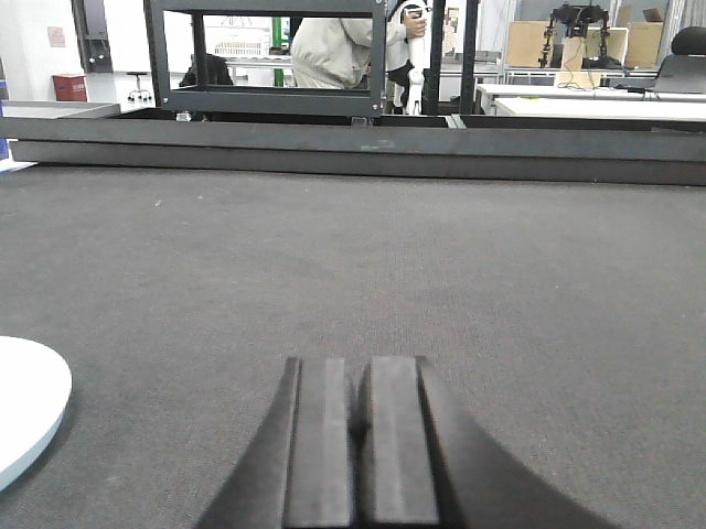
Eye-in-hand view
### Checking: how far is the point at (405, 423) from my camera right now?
91 millimeters

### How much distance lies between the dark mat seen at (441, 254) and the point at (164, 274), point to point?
302 millimeters

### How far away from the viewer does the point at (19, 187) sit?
866 millimeters

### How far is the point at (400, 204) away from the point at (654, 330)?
414 millimeters

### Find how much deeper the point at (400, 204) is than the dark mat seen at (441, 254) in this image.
185 millimeters

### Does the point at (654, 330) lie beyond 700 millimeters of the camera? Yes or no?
no

